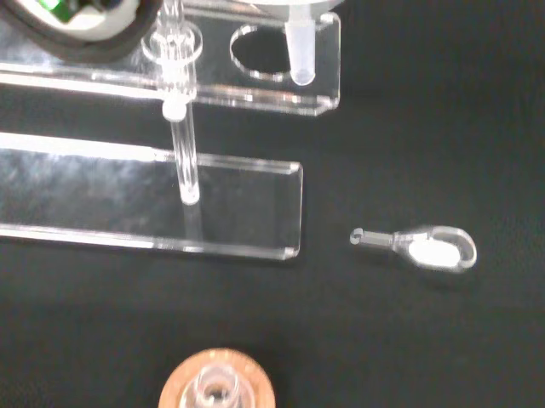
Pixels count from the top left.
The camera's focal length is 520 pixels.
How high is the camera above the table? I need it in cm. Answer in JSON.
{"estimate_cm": 40.3}

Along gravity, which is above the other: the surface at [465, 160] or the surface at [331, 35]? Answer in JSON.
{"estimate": "surface at [331, 35]"}

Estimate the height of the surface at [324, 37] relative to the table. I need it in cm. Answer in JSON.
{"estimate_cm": 18.6}

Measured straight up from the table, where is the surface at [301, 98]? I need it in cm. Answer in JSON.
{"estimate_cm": 18.4}

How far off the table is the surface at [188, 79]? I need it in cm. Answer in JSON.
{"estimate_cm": 18.3}

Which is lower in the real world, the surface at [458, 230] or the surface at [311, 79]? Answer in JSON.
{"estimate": "surface at [458, 230]"}

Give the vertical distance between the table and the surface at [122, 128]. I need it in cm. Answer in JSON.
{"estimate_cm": 0.0}

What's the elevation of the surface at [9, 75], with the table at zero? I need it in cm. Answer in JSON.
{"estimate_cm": 18.3}

